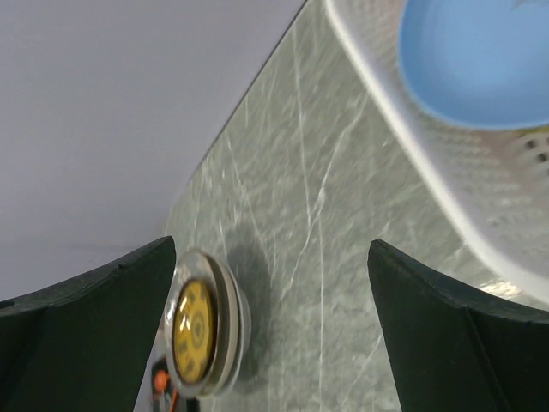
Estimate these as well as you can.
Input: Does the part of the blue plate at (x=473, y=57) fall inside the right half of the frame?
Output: yes
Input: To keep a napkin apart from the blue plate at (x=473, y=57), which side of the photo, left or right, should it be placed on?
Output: left
